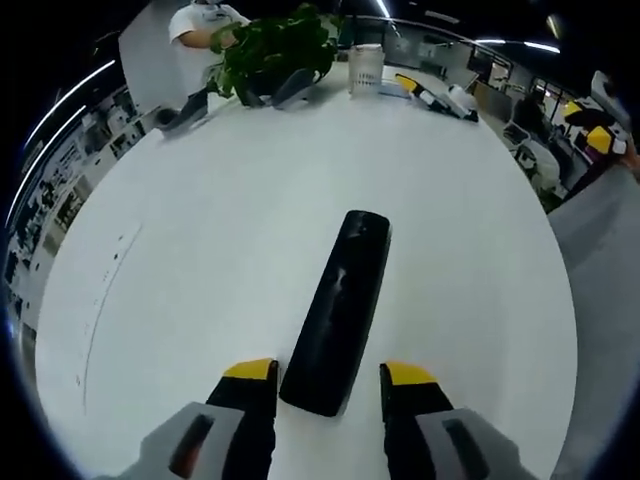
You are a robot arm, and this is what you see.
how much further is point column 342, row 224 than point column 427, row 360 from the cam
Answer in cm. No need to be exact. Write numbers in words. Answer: Five centimetres
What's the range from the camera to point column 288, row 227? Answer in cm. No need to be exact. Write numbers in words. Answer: Eighteen centimetres
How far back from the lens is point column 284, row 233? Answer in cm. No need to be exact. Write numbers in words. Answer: Eighteen centimetres
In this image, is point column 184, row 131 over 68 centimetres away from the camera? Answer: No
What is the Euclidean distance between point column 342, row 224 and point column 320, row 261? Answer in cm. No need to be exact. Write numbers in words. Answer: Three centimetres
